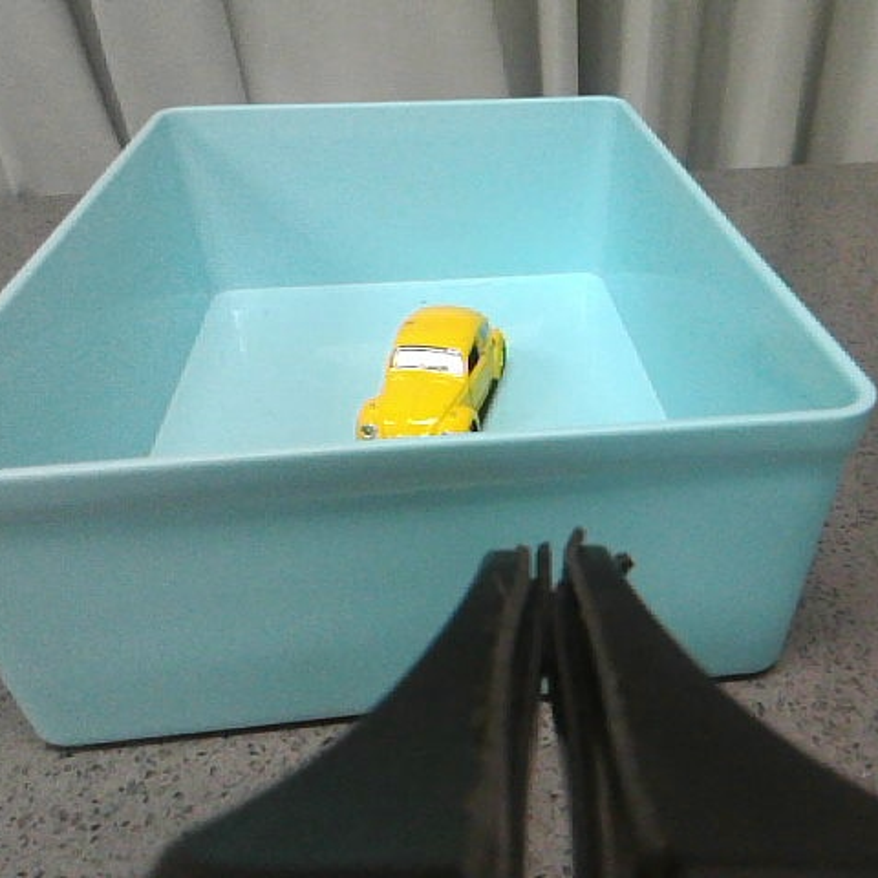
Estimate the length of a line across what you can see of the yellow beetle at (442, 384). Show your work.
True span ≈ 4.6 cm
Edges: (387, 361), (485, 403)
Span in pixels = √((485 − 387)² + (403 − 361)²) = 107 px
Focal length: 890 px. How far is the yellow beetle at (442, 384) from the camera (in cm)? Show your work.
Distance = focal length × true span ÷ span in pixels = 890 × 4.6 ÷ 107 = 38.3 cm
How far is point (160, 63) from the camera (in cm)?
59.5
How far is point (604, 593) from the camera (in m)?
0.105
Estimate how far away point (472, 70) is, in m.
0.630
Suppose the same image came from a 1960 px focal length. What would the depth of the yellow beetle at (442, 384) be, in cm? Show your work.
Distance = focal length × true span ÷ span in pixels = 1960 × 4.6 ÷ 107 = 84.3 cm
